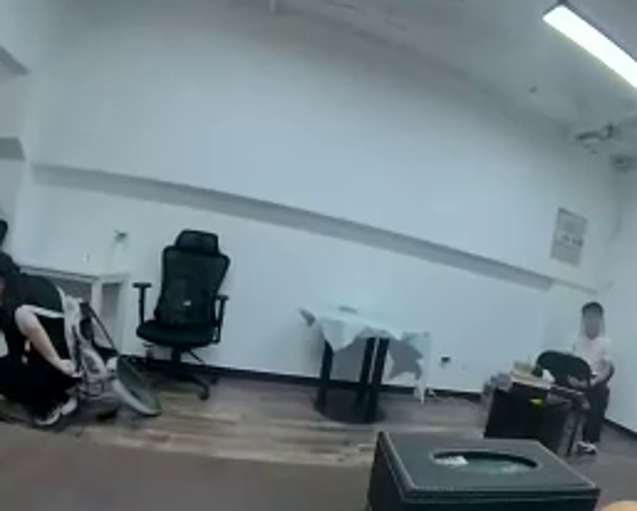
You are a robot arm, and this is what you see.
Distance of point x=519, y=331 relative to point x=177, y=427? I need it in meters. 3.36
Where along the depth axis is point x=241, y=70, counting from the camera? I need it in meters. 3.31
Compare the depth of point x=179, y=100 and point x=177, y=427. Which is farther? point x=179, y=100
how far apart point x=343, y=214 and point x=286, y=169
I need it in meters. 0.62
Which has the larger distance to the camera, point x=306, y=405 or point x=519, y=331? point x=519, y=331
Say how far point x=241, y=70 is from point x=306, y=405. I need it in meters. 2.84
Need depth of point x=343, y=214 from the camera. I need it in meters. 3.38
